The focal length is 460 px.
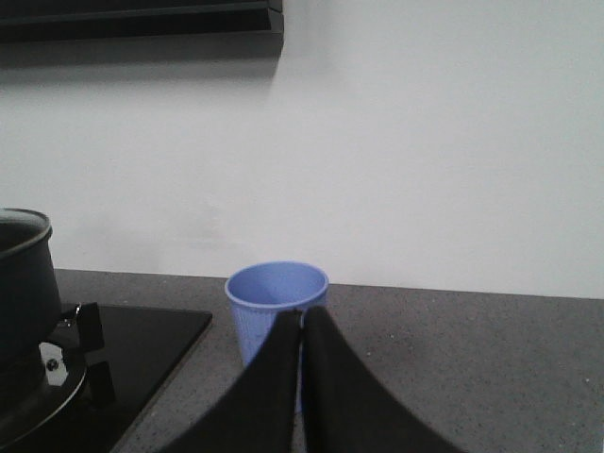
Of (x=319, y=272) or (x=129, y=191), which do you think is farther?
(x=129, y=191)

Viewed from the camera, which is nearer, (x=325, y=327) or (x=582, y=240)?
(x=325, y=327)

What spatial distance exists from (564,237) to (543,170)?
82mm

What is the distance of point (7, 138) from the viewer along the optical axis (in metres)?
0.618

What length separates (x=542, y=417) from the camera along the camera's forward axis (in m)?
0.359

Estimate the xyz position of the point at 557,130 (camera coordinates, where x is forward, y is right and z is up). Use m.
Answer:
(0.482, 0.260, 0.089)

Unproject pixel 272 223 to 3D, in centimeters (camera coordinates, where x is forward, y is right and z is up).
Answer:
(58.4, -4.2, -0.8)

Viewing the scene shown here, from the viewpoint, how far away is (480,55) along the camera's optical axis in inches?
18.62

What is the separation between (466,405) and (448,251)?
211 millimetres

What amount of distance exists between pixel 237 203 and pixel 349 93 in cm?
19.4

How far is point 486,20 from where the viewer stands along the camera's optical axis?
18.16 inches

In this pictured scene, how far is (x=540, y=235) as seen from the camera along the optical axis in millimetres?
522

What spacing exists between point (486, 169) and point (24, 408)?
48.9cm

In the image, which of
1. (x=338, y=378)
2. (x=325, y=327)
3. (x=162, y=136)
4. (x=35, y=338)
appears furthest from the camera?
(x=162, y=136)

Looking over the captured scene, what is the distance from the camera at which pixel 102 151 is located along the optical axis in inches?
23.51

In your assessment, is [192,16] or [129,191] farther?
[129,191]

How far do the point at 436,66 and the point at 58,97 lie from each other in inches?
17.97

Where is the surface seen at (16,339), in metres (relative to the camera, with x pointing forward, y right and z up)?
(0.344, -0.213, -0.090)

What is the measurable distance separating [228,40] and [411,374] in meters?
0.398

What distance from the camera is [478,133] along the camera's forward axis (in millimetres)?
498

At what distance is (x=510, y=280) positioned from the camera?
1.796 ft

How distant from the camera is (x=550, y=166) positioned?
495mm

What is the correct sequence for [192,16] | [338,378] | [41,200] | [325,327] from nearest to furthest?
1. [338,378]
2. [325,327]
3. [192,16]
4. [41,200]
